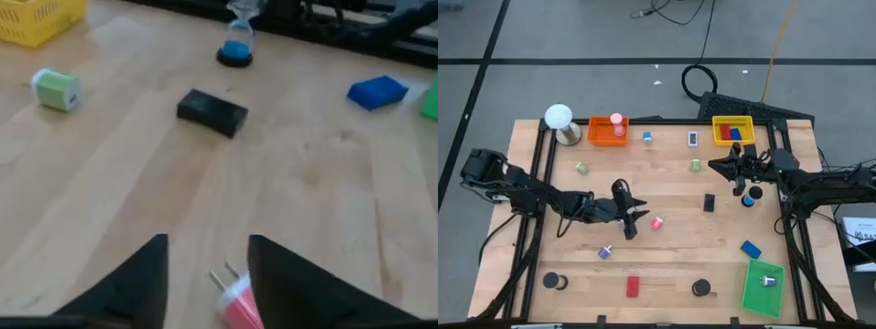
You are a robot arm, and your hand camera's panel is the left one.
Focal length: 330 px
Operator: How wide must the gripper open to fit around the green plug at column 56, row 88? I need it in cm.
Robot: 4.4 cm
Operator: If I'm looking through this camera, how far away is the green plug at column 56, row 88? I need it in cm.
Robot: 30.1 cm
Operator: what depth is the pink plug at column 240, row 309 at
I need it in cm.
Robot: 17.4 cm
